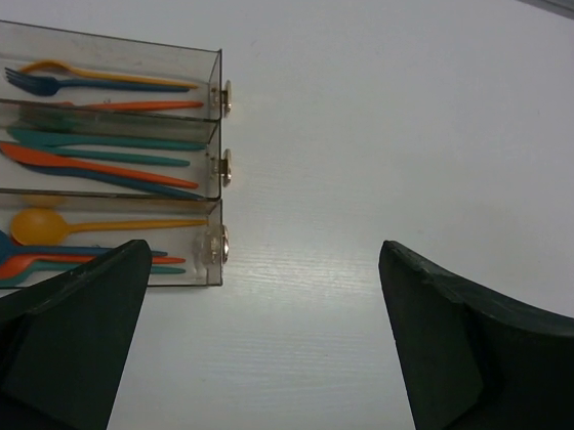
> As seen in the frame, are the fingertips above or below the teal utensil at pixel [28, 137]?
Below
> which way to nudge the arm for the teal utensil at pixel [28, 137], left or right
Left
